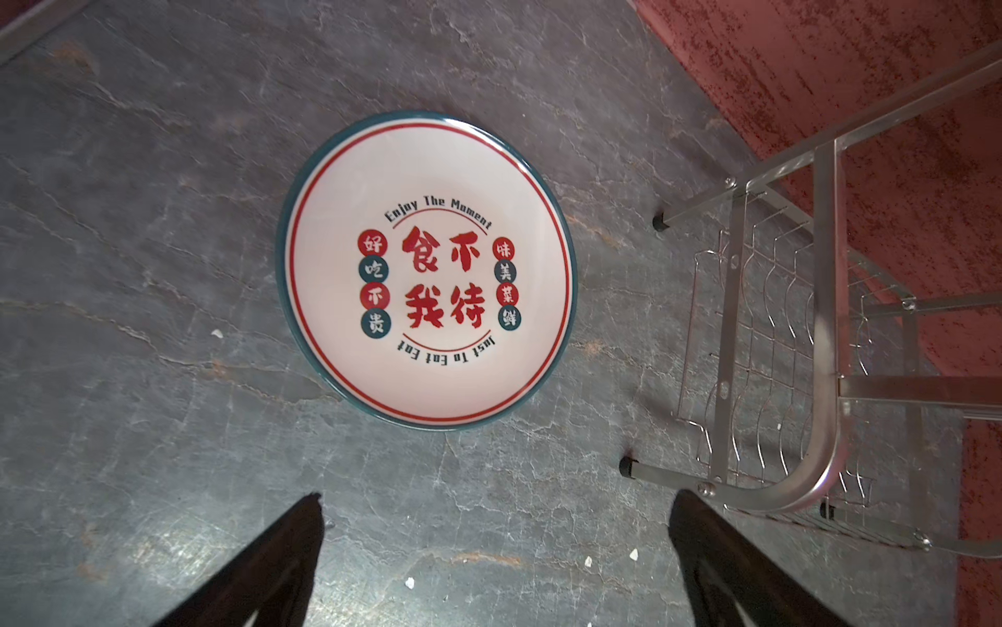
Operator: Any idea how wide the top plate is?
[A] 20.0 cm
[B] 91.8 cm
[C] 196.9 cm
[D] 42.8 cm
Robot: A
